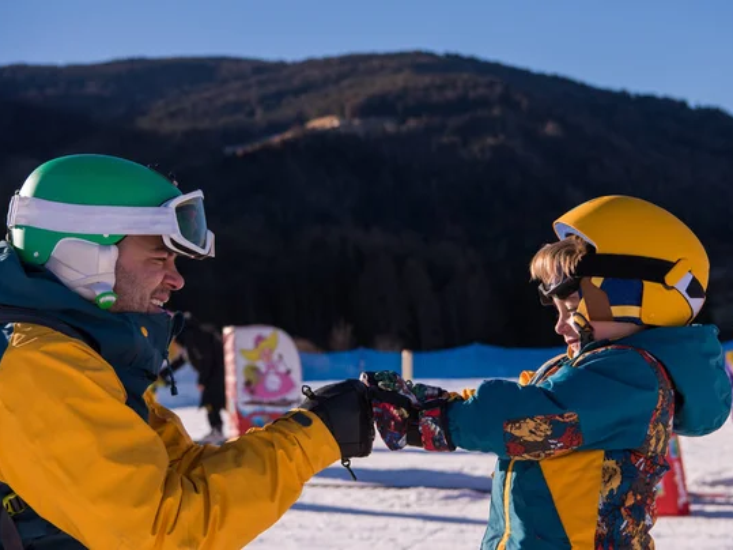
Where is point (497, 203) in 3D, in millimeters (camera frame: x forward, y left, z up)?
(43512, -6315, 3455)

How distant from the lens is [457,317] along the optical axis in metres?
34.9

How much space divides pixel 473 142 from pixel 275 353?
41.2 meters

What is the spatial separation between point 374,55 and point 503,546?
7591cm

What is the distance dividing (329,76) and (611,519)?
67138 millimetres

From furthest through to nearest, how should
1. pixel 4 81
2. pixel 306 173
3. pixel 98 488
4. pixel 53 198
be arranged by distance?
pixel 4 81 → pixel 306 173 → pixel 53 198 → pixel 98 488

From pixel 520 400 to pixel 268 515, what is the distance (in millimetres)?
750

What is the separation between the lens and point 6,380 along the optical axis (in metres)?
1.61

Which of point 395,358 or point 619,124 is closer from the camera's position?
point 395,358

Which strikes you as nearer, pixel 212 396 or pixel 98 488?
pixel 98 488

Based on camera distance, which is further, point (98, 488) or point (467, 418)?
point (467, 418)

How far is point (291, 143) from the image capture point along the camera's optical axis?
4758 cm

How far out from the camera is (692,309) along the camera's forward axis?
2.52m

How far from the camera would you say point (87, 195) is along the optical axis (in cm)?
197

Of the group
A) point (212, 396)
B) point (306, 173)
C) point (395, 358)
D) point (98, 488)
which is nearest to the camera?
point (98, 488)

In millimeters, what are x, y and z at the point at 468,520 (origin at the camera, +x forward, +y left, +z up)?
(6458, -732, -1763)

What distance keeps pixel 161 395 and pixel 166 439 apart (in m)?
13.2

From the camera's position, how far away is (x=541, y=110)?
2196 inches

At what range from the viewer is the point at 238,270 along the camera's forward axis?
118 feet

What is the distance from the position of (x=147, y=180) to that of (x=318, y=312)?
33.2m

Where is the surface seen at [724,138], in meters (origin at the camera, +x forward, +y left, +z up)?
(58.11, -23.04, 8.81)

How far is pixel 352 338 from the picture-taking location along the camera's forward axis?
32.9 meters

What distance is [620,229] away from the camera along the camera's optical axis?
2.48 meters
